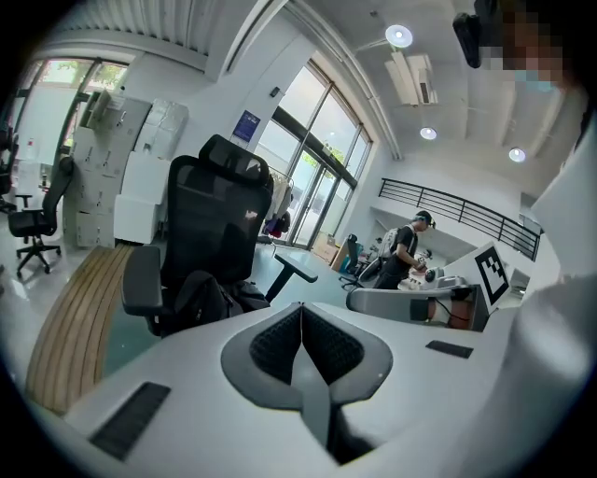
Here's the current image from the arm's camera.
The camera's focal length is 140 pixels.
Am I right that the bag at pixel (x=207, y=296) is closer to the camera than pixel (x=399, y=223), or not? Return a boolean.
true
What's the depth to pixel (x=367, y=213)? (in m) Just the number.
5.177
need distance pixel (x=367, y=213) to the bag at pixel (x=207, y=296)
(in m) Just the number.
5.725
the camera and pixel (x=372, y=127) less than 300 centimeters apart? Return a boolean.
false
